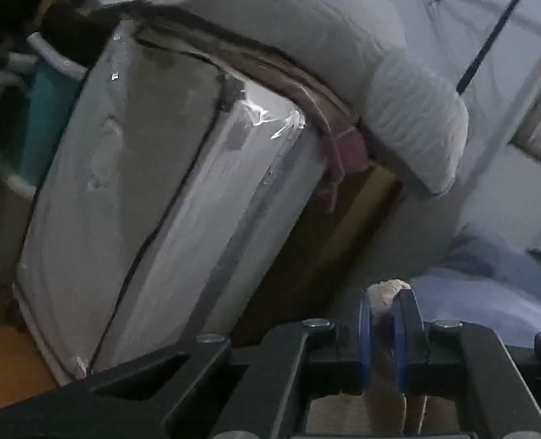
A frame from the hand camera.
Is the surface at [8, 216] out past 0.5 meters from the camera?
yes
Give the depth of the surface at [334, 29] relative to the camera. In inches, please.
30.6 inches from the camera.
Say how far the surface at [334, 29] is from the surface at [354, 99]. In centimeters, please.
That's roughly 13.3 centimeters.
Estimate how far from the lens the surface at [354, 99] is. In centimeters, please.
84.1 centimeters from the camera.
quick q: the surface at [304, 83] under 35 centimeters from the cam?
no
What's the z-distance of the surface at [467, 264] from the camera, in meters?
Roughly 1.045 meters from the viewpoint.
